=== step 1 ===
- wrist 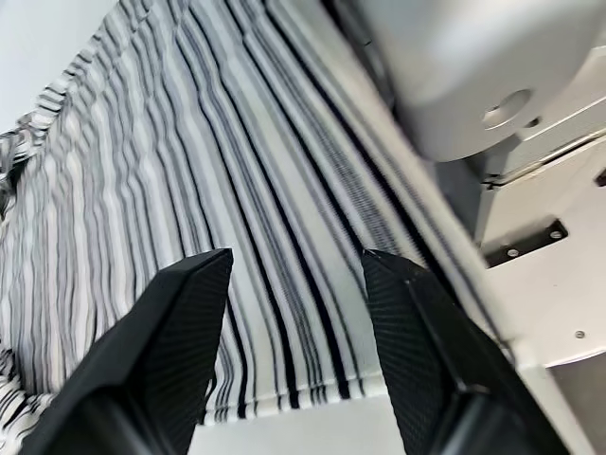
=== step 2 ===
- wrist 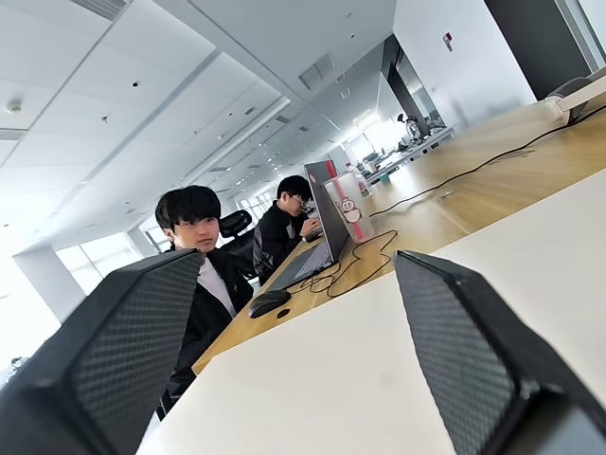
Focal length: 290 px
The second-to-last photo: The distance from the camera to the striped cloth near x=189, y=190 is 0.193 meters.
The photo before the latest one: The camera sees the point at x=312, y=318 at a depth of 0.125 meters.
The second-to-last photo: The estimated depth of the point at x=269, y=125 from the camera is 0.161 meters.
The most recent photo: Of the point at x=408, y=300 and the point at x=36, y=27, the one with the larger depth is the point at x=36, y=27.
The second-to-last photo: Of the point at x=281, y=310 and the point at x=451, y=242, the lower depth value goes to the point at x=451, y=242.
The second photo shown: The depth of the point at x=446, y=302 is 0.068 meters.
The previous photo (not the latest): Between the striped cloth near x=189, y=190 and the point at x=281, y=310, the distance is 0.112 meters.
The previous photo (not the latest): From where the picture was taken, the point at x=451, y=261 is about 0.103 meters away.
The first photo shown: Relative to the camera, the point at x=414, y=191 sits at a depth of 0.114 meters.
